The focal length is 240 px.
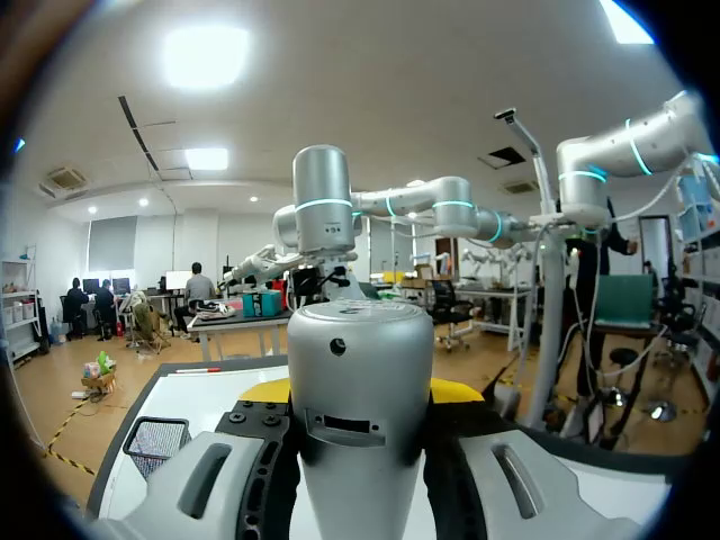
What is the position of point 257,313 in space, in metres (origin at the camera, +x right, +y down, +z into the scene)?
(-0.733, 0.236, 1.480)

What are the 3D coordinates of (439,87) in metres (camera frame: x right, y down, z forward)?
(0.652, -1.698, 1.531)

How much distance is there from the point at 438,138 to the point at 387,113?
0.786 meters

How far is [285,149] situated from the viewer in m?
2.635

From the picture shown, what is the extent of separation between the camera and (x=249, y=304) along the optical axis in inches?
57.78

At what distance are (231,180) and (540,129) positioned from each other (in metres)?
4.479

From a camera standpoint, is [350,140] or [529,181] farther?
[529,181]

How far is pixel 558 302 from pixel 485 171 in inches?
128.38

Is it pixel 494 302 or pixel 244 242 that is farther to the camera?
pixel 244 242

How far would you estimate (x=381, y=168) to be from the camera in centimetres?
337.9

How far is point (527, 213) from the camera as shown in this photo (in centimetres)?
375.6

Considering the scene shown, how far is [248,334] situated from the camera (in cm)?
351.1

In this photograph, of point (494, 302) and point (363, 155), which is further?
point (494, 302)

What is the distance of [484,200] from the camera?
4.568 meters

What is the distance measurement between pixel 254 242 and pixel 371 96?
12.198 ft

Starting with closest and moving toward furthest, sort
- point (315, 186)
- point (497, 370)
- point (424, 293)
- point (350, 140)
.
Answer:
point (315, 186), point (497, 370), point (350, 140), point (424, 293)

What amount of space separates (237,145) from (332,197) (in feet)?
9.670

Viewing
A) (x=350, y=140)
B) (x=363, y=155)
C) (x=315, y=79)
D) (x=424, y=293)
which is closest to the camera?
(x=315, y=79)

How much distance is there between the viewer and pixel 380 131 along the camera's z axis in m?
2.365

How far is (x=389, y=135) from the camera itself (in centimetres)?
245.3

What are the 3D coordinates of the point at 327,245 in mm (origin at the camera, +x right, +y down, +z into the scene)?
(-57, -49, 355)

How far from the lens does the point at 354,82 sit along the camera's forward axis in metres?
1.547

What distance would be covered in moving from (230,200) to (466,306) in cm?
456.9
